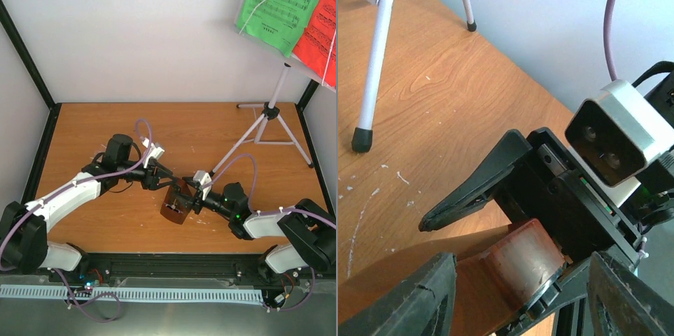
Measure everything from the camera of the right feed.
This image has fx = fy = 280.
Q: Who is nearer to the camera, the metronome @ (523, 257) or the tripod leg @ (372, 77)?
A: metronome
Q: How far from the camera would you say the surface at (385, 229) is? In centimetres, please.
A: 28.0
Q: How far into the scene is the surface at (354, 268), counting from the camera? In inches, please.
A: 9.8
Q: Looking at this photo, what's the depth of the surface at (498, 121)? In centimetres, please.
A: 48.1
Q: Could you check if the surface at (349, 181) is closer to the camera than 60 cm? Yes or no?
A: yes
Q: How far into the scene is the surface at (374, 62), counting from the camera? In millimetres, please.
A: 287
